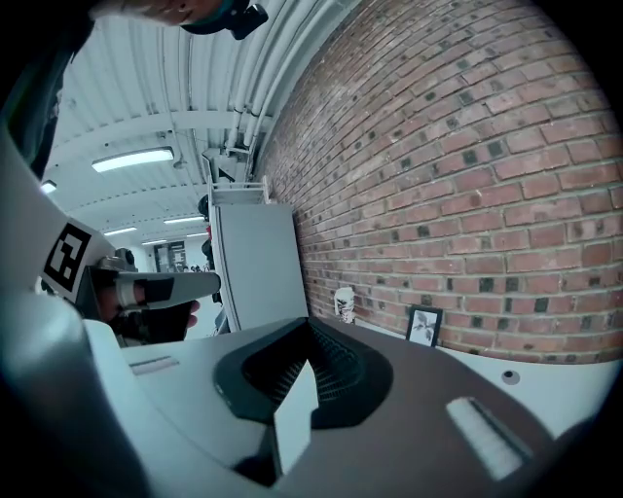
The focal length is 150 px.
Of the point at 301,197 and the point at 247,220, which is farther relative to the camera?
the point at 301,197

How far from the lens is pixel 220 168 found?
180.3 cm

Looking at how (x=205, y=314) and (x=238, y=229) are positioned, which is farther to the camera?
(x=205, y=314)

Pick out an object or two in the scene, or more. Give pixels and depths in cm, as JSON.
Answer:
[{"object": "cup", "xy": [344, 302], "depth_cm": 61.3}]

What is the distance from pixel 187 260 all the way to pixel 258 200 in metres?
4.762

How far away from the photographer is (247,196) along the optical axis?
5.133ft

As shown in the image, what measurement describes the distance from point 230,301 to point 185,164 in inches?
77.07

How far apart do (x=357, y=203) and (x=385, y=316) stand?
1.673ft

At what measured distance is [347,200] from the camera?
0.667 metres

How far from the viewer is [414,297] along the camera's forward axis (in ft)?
1.454

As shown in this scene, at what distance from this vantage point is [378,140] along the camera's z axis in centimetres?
46.7

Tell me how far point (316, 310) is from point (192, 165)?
2.932 meters

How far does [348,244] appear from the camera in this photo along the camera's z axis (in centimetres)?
70.4

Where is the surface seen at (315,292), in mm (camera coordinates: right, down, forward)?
(38, 347, 1040)

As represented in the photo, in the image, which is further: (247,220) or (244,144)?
(244,144)

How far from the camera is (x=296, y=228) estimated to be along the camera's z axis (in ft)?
3.824

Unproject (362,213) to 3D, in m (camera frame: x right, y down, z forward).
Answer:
(0.223, -0.136, 0.601)

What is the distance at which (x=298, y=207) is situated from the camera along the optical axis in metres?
1.090
